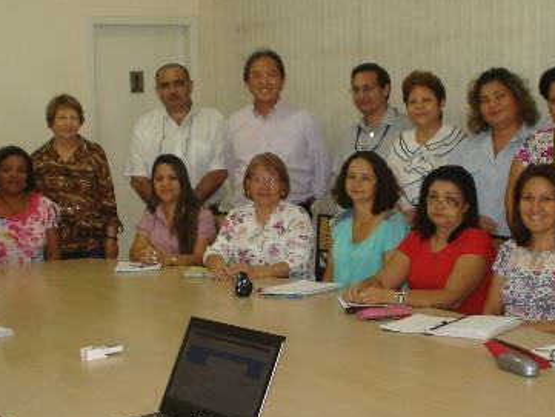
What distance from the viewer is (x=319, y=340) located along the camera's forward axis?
3.38 metres

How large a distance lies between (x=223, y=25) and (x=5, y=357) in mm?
4703

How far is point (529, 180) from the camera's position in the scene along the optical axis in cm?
381

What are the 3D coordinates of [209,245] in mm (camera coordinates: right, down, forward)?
(-327, 179, 5381)

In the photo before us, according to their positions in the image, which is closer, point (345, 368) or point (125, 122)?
point (345, 368)

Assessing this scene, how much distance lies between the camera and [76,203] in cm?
617

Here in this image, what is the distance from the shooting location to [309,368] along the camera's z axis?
3.03 meters

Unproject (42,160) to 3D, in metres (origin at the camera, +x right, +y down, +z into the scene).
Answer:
(-1.31, -0.27, 6.22)

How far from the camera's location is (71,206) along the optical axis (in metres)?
6.16

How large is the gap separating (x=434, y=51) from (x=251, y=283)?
2.03 m

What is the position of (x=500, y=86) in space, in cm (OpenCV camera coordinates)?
(99, -54, 495)

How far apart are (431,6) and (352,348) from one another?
2893mm

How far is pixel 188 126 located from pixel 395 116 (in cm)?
142

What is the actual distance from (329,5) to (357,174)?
7.46 ft

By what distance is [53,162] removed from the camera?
6204 mm

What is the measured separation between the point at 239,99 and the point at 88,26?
1.13 m

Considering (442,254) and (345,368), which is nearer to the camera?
(345,368)

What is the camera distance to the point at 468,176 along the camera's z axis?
4153 mm

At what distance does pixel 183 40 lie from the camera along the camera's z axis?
26.1ft

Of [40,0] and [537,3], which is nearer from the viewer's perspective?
[537,3]

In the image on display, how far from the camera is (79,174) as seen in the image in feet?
20.3

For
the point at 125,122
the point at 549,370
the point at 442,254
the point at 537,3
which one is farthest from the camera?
the point at 125,122

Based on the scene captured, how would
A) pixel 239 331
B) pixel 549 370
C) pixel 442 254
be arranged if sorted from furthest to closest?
pixel 442 254 → pixel 549 370 → pixel 239 331
